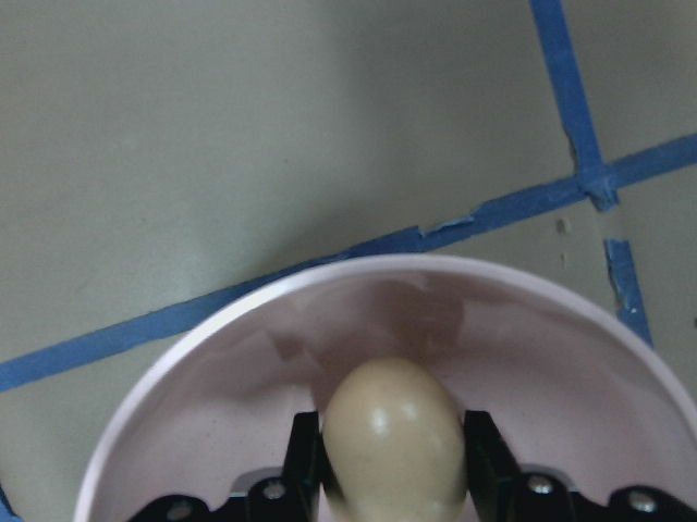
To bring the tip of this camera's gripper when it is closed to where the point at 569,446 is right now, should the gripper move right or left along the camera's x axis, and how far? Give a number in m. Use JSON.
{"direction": "right", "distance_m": 0.054}

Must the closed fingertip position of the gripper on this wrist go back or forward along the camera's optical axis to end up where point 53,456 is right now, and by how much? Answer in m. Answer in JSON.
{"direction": "forward", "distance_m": 0.019}

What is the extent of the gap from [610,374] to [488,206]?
6.9cm

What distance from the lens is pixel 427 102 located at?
16.6 cm

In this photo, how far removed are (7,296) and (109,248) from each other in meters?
0.039

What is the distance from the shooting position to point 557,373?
0.144 meters

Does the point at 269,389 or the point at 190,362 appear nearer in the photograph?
the point at 190,362

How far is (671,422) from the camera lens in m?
0.115

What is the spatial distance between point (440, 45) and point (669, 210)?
9.7cm

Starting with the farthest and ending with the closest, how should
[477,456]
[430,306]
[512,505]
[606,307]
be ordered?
[606,307], [430,306], [477,456], [512,505]

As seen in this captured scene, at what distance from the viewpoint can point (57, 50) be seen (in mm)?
160

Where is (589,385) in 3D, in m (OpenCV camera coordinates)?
(0.064, 0.033, 0.135)

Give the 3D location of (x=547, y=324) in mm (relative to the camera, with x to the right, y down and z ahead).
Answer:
(50, 16, 129)

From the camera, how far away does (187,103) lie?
0.537 ft

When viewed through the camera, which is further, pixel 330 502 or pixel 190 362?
pixel 330 502

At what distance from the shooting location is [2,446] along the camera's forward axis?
7.02 inches

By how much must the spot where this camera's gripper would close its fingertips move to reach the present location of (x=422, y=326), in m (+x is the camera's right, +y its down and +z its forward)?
(0.010, -0.037, 0.003)

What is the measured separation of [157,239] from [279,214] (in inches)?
1.65

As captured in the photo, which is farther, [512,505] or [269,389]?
[269,389]

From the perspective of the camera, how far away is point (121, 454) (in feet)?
0.367

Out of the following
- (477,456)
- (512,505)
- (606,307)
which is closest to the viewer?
(512,505)

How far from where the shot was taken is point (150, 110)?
0.164m

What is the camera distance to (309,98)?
0.165 m

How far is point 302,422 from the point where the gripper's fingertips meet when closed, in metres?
0.032

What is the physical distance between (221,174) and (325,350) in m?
0.068

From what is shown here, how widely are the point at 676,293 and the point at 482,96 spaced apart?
0.098 metres

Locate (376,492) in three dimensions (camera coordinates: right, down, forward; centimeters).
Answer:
(0.7, 6.1, 13.5)
